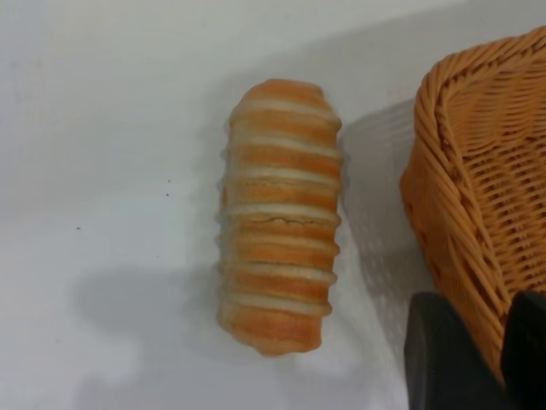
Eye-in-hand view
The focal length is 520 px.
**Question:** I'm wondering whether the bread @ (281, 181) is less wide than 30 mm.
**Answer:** No.

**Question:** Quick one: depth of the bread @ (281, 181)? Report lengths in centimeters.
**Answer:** 26.7 cm.

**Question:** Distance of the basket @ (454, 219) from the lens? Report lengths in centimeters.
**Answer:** 22.2 cm.

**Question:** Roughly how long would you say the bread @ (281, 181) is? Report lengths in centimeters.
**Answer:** 14.6 cm.

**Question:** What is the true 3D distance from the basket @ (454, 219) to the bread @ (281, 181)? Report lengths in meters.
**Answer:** 0.088 m.

